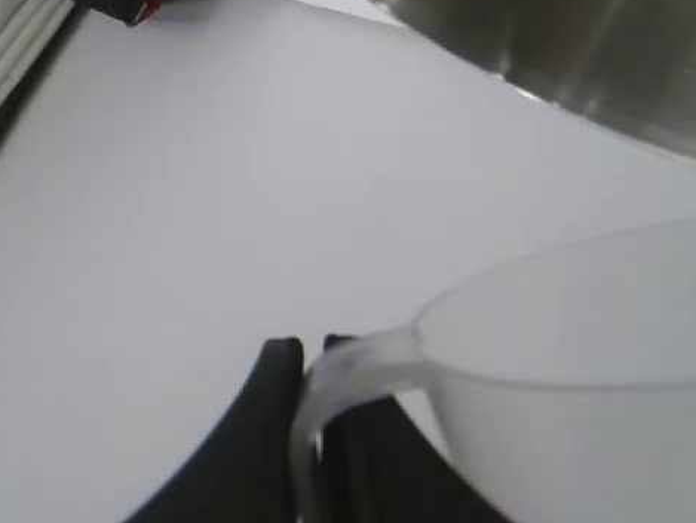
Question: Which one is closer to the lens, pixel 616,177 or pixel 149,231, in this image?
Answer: Pretty sure it's pixel 616,177.

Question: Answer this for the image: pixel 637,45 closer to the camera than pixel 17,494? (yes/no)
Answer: yes

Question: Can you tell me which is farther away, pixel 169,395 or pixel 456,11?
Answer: Pixel 169,395 is more distant.

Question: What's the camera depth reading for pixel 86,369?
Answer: Its depth is about 650 mm.

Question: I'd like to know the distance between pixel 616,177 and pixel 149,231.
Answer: My estimate is 402 mm.

